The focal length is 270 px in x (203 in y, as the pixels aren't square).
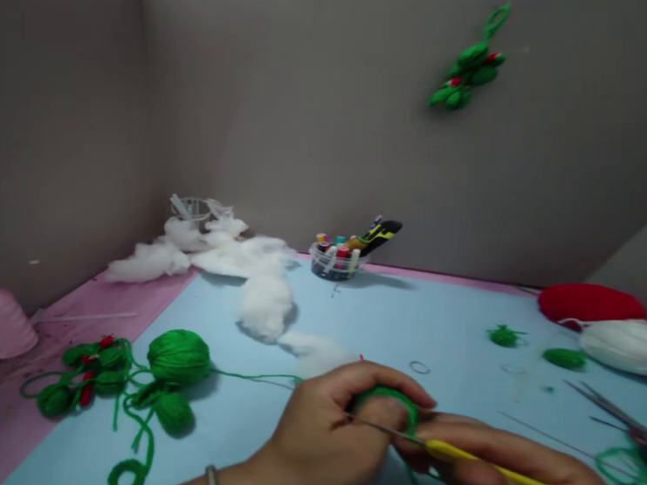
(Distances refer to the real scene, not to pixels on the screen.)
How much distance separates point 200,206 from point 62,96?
38.7 centimetres

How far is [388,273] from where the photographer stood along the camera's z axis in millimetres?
631

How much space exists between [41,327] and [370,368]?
1.280 ft

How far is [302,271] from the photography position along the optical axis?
0.56m

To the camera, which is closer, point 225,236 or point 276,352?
point 276,352

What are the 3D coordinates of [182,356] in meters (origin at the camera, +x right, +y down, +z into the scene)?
(-0.128, 0.148, 0.237)

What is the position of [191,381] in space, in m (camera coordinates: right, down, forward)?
(-0.124, 0.186, 0.248)

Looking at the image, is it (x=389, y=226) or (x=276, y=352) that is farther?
(x=389, y=226)

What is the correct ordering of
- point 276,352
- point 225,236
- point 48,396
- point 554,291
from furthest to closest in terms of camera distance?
point 554,291 → point 225,236 → point 276,352 → point 48,396

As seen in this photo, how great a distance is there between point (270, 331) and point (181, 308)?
13.9 centimetres

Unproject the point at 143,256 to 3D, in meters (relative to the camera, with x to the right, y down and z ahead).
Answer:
(-0.278, 0.031, 0.379)

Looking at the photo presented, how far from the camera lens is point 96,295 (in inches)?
13.36

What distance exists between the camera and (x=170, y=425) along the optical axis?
20.9cm

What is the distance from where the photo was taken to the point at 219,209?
52.3 cm

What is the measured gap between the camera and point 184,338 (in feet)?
0.85

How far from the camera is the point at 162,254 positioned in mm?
401

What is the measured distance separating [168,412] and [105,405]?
2.85 inches

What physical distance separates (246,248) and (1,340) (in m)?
0.39

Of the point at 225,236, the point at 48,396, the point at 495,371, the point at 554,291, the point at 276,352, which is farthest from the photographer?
the point at 554,291

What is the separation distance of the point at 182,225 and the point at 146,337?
0.27 m

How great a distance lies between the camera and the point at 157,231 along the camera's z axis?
1.683 ft

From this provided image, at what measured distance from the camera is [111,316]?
0.31 metres
